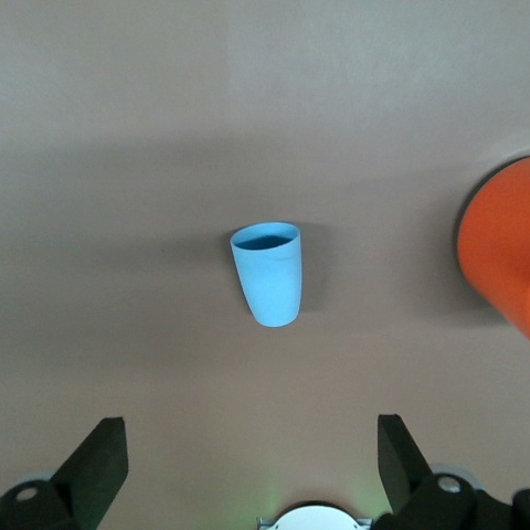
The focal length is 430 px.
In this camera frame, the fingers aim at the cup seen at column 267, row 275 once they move up.
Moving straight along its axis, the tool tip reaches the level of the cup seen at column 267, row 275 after 297 mm.
